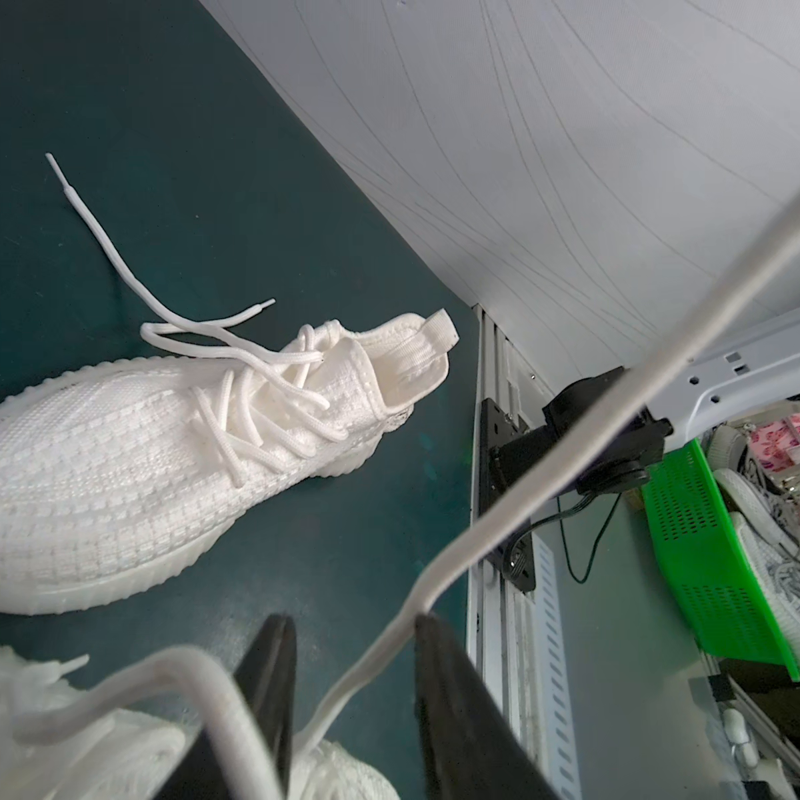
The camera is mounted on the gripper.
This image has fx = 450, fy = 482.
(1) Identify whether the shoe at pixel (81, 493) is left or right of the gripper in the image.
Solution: left
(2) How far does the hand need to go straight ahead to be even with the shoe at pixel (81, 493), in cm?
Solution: 6.5 cm
